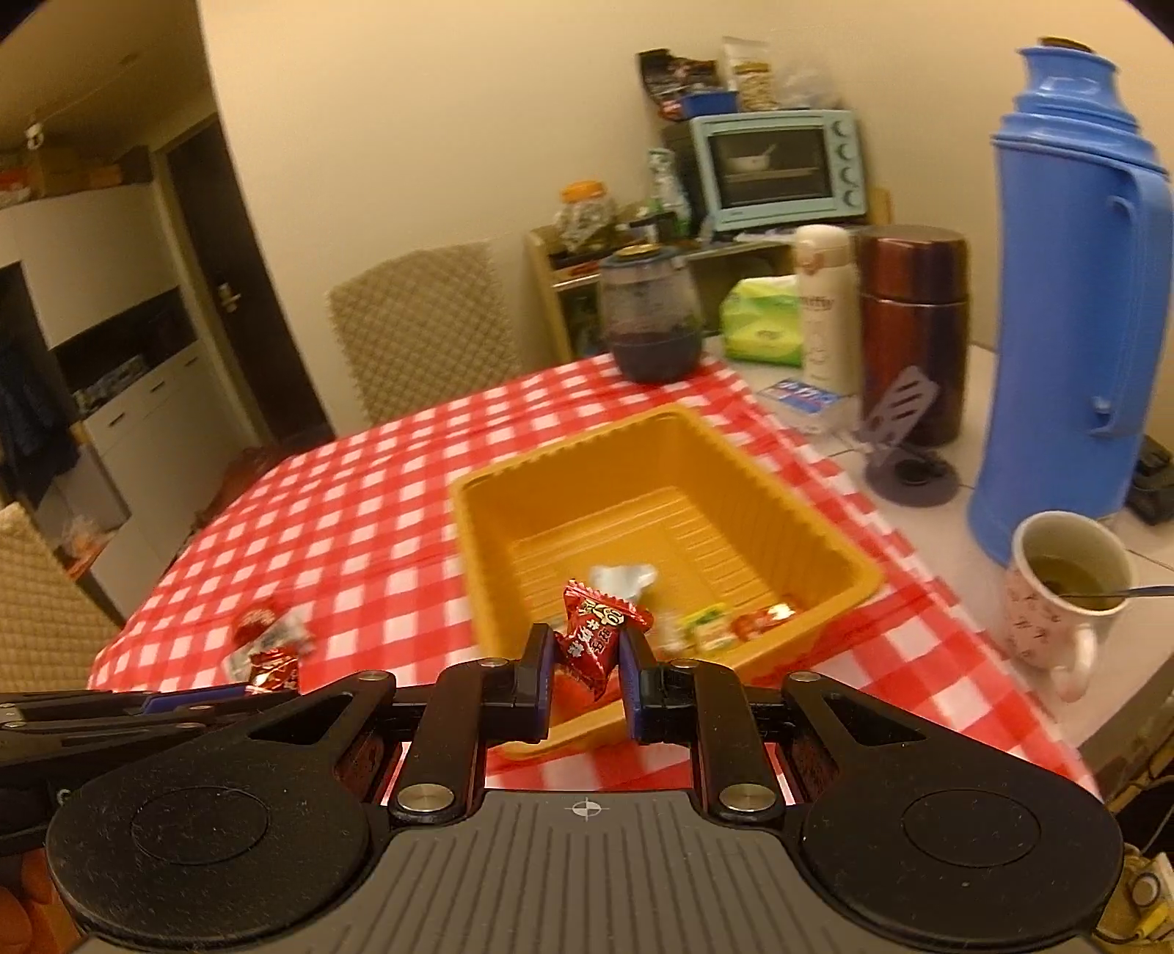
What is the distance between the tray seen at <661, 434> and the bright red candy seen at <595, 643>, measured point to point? Around 35.0 cm.
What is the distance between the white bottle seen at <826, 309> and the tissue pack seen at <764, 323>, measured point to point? Around 14.6 cm.
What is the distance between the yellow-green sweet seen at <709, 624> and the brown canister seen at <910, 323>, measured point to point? Around 31.2 cm.
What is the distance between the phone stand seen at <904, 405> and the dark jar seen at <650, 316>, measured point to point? Around 33.0 cm.
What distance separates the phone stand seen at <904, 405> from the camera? It's about 37.7 cm away.
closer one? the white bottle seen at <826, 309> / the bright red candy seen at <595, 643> The bright red candy is nearer the lens.
